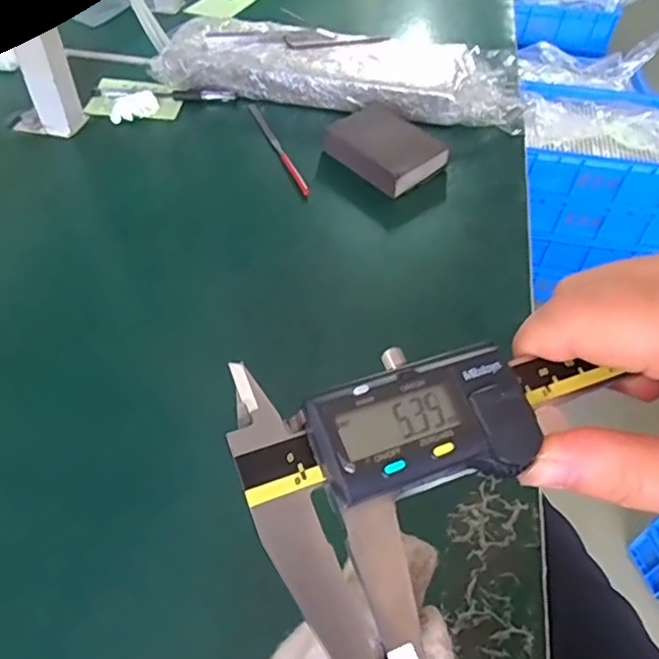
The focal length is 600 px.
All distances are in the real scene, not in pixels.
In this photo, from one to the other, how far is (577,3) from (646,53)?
0.23m

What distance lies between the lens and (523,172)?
542 mm

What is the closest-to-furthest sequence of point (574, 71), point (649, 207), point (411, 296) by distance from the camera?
point (411, 296)
point (649, 207)
point (574, 71)

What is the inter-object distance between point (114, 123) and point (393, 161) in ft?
0.90

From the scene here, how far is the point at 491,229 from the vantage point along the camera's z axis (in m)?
0.50

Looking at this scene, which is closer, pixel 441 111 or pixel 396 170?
pixel 396 170

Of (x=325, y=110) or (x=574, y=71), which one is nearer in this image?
(x=325, y=110)

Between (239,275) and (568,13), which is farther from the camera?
(568,13)

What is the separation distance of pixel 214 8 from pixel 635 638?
2.667ft

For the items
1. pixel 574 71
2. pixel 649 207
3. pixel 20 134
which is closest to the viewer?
pixel 20 134

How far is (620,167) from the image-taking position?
1.13 m

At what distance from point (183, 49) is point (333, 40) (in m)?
0.15

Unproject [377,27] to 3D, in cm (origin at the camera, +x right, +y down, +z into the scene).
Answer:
(12.0, -74.9, 149.4)

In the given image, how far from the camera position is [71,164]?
22.47 inches

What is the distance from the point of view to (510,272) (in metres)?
0.47

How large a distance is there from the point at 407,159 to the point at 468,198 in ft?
0.21

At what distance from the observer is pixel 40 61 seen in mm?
516

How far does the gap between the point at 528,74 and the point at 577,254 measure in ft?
1.63

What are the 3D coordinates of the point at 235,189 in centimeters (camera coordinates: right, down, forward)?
(-9.3, -13.9, 59.6)

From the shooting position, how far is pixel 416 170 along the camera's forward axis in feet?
1.70

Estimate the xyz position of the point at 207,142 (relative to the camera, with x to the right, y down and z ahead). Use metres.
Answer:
(-0.119, -0.183, 0.591)

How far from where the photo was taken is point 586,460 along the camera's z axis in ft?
0.52

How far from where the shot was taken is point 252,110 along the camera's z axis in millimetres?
597
